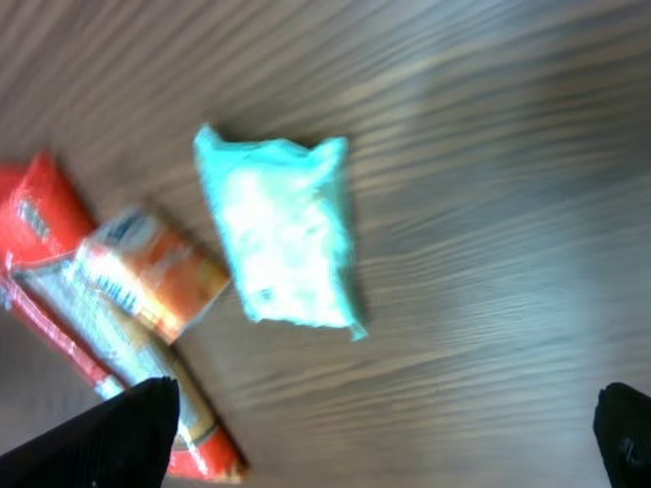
Which way, right or left in the image, would the packet located at (x=31, y=222) be shoved if the crinkly teal plastic pouch were pushed straight into it? Return JSON.
Answer: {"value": "left"}
Is it accurate to tell a viewer of this photo that the packet located at (x=31, y=222) sits on the right side of the crinkly teal plastic pouch? Return JSON.
Answer: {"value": "no"}
